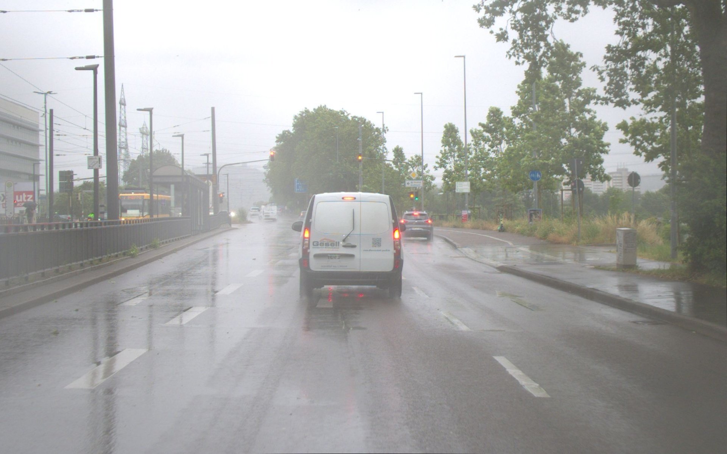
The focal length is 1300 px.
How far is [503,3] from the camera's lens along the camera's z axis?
30499mm

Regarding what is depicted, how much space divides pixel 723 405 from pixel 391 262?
1082cm

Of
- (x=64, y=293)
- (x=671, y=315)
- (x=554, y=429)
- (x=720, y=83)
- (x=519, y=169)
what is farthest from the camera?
(x=519, y=169)

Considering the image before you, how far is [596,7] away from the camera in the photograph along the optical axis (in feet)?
100

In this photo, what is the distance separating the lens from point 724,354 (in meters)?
13.9

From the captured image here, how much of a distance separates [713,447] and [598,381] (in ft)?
10.4

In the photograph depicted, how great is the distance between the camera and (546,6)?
1121 inches

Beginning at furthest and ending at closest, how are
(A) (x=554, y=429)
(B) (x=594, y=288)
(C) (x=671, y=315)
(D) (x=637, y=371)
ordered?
(B) (x=594, y=288)
(C) (x=671, y=315)
(D) (x=637, y=371)
(A) (x=554, y=429)

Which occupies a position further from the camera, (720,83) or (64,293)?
(720,83)

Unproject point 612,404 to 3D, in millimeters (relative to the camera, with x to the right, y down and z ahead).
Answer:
(1980, 1428, 10240)

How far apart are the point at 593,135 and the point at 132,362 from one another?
151 ft

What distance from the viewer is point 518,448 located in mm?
8323

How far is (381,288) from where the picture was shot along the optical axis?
68.6ft

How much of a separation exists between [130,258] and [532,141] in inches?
1571

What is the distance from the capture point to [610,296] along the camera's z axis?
71.8 feet

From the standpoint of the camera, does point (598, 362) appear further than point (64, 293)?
No

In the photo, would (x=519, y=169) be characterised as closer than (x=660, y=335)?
No

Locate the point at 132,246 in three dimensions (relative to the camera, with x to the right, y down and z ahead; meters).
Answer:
(-5.91, 0.63, 33.59)

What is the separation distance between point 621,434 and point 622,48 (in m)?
22.1

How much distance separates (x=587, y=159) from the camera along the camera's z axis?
48417 mm

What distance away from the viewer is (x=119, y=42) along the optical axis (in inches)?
1398

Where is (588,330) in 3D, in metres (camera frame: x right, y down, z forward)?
(2.87, 1.36, 16.39)

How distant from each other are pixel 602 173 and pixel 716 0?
109 feet
